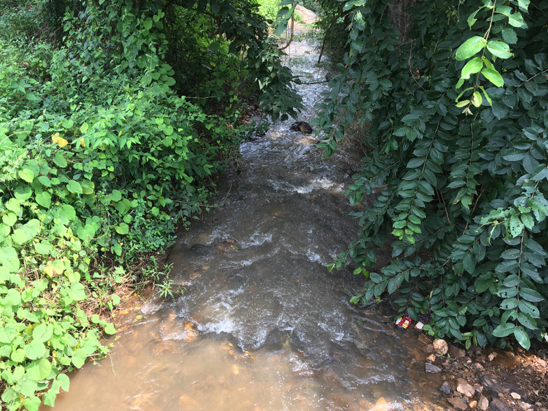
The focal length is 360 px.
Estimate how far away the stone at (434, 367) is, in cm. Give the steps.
Opposite edges: (425, 367), (441, 369)
True span ≈ 12.6 cm
Span in the image = √((441 − 425)² + (369 − 367)²) = 16 px
Distance from the camera = focal length × true span ÷ span in the image = 360 × 12.6 ÷ 16 = 283.5 cm
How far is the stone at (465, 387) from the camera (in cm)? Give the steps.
Opposite edges: (456, 382), (474, 393)
True span ≈ 14.8 cm
Span in the image = √((474 − 456)² + (393 − 382)²) = 21 px
Distance from the camera = focal length × true span ÷ span in the image = 360 × 14.8 ÷ 21 = 253.7 cm
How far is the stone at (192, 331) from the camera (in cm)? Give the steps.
Opposite edges: (190, 321), (190, 341)
True span ≈ 17.8 cm
Span in the image = 341 − 321 = 20 px
Distance from the camera = focal length × true span ÷ span in the image = 360 × 17.8 ÷ 20 = 320.4 cm
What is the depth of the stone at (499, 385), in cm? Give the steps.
Opposite edges: (479, 381), (524, 391)
True span ≈ 32.1 cm
Span in the image = √((524 − 479)² + (391 − 381)²) = 46 px
Distance from the camera = focal length × true span ÷ span in the image = 360 × 32.1 ÷ 46 = 251.2 cm
